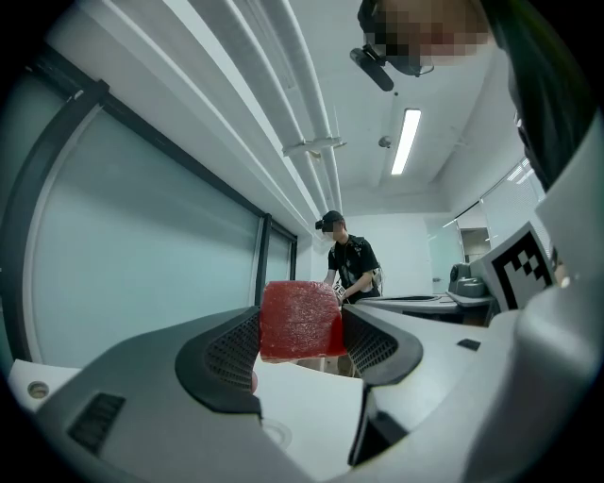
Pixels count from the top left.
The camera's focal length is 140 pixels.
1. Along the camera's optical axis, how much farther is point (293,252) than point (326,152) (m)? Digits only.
1.40
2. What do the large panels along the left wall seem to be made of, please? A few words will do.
Frosted glass
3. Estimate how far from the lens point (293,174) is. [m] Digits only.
1.28
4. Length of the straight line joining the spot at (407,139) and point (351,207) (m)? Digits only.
1.97
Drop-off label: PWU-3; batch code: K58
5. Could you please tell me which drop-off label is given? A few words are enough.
PWU-3
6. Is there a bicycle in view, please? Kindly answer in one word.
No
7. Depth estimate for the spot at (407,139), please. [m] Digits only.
1.40
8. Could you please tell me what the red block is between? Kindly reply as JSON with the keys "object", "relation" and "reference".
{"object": "red block", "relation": "between", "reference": "gripper jaws"}
